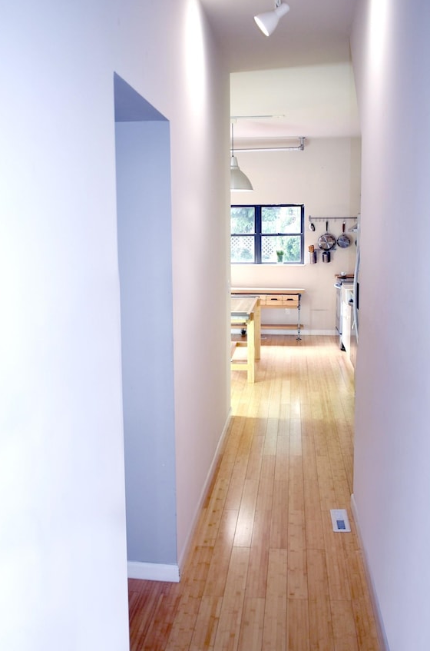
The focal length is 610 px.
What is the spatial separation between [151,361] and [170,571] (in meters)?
0.94

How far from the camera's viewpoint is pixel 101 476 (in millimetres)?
1597

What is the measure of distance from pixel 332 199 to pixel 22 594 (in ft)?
26.8

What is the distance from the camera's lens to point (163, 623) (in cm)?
241

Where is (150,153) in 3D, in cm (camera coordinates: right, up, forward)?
(-27, 70, 248)

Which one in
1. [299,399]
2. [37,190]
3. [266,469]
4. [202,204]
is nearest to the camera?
[37,190]

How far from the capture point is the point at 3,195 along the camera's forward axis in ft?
3.40

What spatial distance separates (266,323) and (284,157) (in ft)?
7.97

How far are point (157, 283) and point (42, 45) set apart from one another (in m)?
1.43

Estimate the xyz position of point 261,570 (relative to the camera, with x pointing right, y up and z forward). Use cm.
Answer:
(21, -111, 280)

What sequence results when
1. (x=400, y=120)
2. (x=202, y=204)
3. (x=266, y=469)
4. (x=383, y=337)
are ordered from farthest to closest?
1. (x=266, y=469)
2. (x=202, y=204)
3. (x=383, y=337)
4. (x=400, y=120)

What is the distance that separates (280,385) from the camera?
608 centimetres

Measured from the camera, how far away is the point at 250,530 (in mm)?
3160

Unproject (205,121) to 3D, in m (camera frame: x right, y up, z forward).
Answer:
(-0.05, 1.15, 3.40)

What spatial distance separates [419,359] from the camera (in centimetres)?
168

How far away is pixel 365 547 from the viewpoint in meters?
2.82

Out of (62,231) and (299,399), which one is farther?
(299,399)

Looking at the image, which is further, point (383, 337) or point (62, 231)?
point (383, 337)

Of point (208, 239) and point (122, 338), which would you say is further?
point (208, 239)

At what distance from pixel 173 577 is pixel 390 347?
1.41 metres

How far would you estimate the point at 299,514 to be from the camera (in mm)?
3331

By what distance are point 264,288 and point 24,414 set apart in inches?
315

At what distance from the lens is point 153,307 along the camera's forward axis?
2.57 meters
